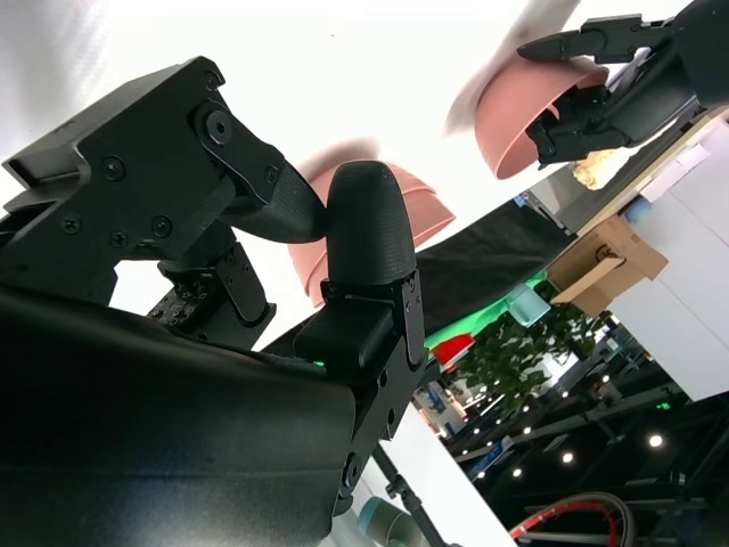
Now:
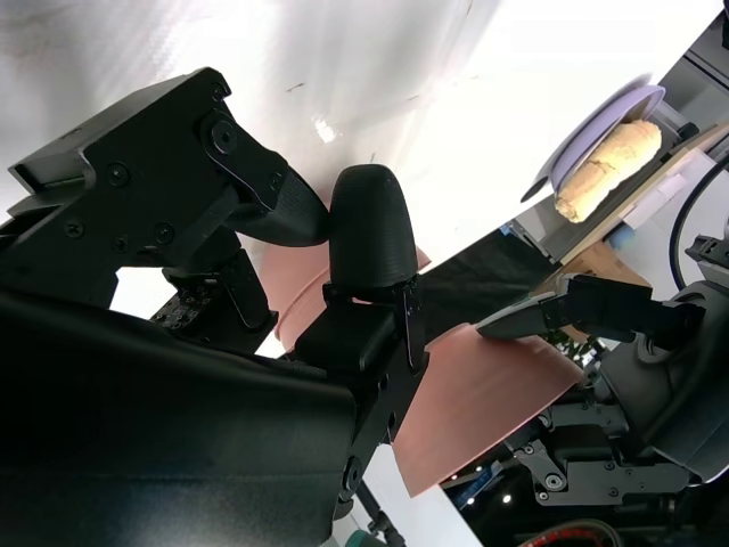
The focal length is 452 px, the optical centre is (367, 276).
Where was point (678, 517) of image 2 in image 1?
[688, 491]
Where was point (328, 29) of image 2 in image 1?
out of view
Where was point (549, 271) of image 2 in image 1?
[565, 243]
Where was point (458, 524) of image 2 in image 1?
[471, 494]
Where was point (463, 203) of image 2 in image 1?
[480, 169]
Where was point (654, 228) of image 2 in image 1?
[672, 201]
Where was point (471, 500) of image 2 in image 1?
[481, 474]
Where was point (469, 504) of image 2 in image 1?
[480, 477]
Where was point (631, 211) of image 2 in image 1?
[648, 183]
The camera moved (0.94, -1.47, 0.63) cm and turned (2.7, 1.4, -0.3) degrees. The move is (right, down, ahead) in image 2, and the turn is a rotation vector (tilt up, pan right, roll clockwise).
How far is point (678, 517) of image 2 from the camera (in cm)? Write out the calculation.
Match in image 1: (688, 491)
Lens distortion: small
With the camera's turn undone = (688, 491) rotated by (-2.7, -1.4, 0.3) degrees = (678, 515)
Shift in y = 515 - 517 = -2 px, too small to triangulate
Depth by eye ≈ 297.8 cm
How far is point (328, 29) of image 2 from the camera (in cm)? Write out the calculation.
Match in image 1: out of view, so can't triangulate
Depth by eye ≈ 20.4 cm
